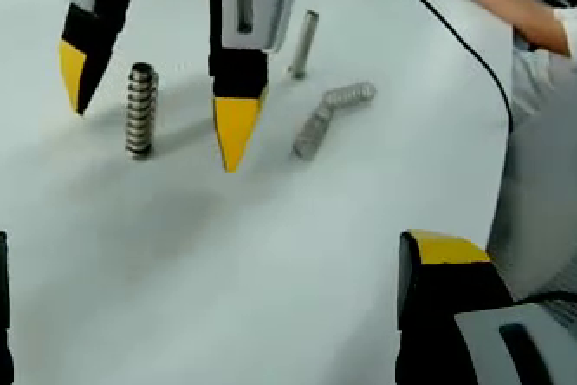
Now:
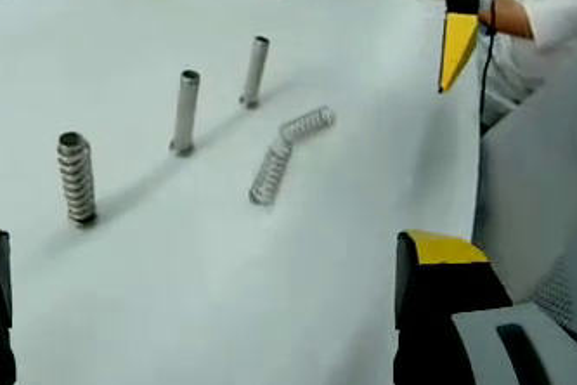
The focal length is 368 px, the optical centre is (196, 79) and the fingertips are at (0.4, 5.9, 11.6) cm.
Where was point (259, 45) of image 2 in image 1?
[309, 19]
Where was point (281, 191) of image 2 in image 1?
[320, 152]
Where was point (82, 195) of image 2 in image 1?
[144, 124]
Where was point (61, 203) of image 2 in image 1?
[122, 133]
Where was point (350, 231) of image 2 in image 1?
[376, 200]
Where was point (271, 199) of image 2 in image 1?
[311, 156]
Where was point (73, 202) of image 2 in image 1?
[134, 130]
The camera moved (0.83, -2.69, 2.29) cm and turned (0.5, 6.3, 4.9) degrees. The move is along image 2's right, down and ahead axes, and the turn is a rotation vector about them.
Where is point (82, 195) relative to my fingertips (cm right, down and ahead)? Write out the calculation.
Same point in image 1: (144, 124)
Lens distortion: too large to triangulate
Depth by eye ≈ 16.6 cm
Right of the camera ≈ -5.5 cm
Down from the camera ≈ 5.6 cm
From the fingertips = (right, down, depth) - fingertips = (-5.5, 5.6, 16.6) - (0.4, 5.9, 11.6) = (-5.9, -0.3, 5.0) cm
Between the fingers? no
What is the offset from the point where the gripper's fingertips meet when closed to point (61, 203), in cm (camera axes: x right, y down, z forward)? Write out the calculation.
Same point in image 1: (122, 133)
Lens distortion: too large to triangulate
Depth by eye ≈ 18.7 cm
Right of the camera ≈ -7.5 cm
Down from the camera ≈ 6.9 cm
From the fingertips = (right, down, depth) - fingertips = (-7.5, 6.9, 18.7) - (0.4, 5.9, 11.6) = (-7.9, 1.0, 7.1) cm
Between the fingers? no
